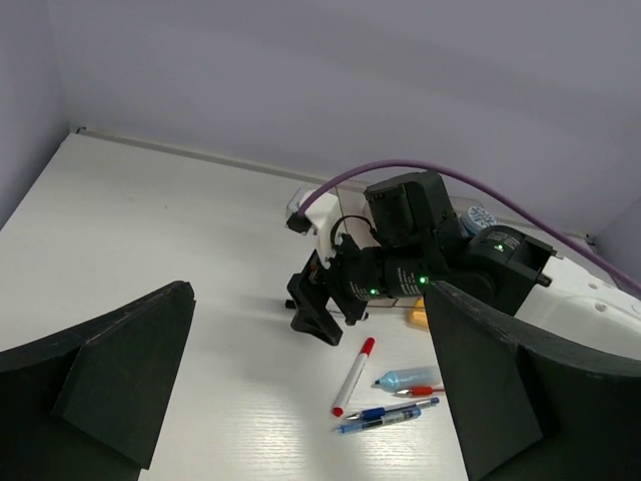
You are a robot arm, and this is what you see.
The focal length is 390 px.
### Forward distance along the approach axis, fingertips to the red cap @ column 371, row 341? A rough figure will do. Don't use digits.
One hundred fifty-six millimetres

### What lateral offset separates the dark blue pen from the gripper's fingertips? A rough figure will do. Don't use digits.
Right sixty-eight millimetres

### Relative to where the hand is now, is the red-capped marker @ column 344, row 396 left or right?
Right

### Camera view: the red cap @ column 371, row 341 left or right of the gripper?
Right

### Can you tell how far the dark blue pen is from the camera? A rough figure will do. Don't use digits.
Four hundred sixty-nine millimetres

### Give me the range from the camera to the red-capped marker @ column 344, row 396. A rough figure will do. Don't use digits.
Four hundred seventy-five millimetres

